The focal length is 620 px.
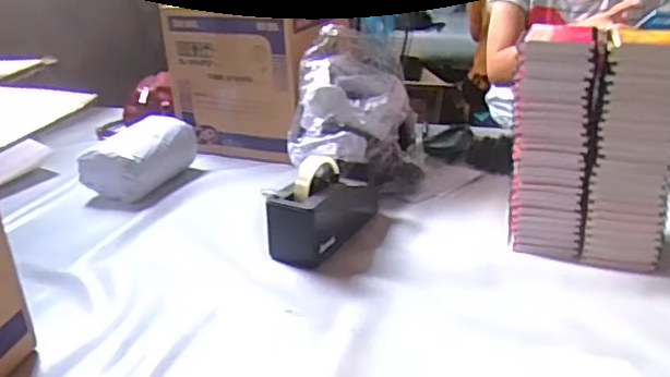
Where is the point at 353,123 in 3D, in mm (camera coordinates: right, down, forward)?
(29, -103, 988)

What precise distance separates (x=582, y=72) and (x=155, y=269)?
1.906 ft

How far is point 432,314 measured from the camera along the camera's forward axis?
2.358 feet

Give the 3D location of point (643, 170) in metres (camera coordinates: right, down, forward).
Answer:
(0.372, -0.022, 0.749)

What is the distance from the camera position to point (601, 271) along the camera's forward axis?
2.582 feet

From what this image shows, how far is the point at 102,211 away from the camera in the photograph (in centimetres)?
101.2

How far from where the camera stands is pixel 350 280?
79.0 centimetres

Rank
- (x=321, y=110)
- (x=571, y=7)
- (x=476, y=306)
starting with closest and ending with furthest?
1. (x=476, y=306)
2. (x=321, y=110)
3. (x=571, y=7)

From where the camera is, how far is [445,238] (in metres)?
0.882

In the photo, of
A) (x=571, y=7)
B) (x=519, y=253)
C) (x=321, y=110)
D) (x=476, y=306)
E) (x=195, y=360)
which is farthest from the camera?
(x=571, y=7)

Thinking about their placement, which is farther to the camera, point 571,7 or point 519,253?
point 571,7

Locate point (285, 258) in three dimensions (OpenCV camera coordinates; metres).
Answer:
(-0.067, 0.094, 0.831)

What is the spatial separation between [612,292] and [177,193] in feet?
2.186

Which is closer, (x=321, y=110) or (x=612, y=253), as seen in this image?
(x=612, y=253)

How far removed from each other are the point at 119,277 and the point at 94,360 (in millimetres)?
145

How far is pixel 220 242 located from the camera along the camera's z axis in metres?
0.869

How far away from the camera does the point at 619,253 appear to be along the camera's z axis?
2.562ft

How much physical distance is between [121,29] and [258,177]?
839 millimetres

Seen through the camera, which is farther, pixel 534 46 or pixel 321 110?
pixel 321 110

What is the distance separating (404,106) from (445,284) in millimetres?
386

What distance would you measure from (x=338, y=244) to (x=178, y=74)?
0.525 m

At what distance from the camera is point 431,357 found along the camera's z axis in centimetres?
62.1

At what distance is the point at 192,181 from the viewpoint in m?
1.093
